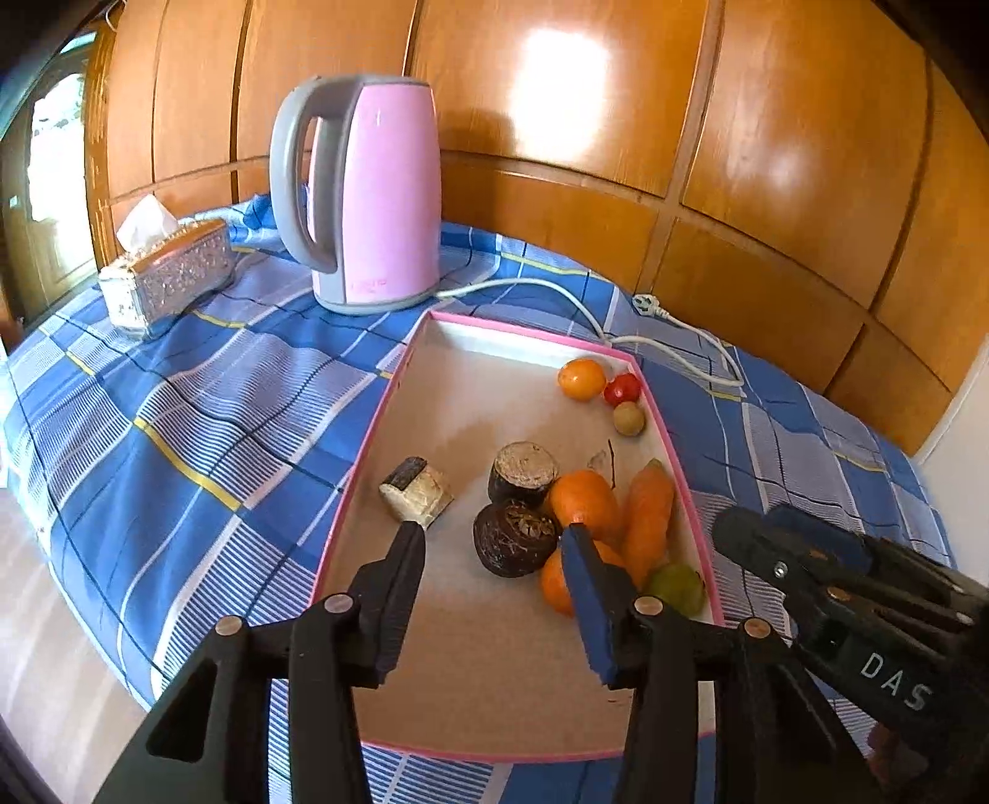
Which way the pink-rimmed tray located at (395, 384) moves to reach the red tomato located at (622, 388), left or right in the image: right.
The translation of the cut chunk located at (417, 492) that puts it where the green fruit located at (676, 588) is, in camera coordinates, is 12.4 centimetres right, 4.7 centimetres down and 1.7 centimetres back.
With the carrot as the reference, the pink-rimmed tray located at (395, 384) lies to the left in the picture.
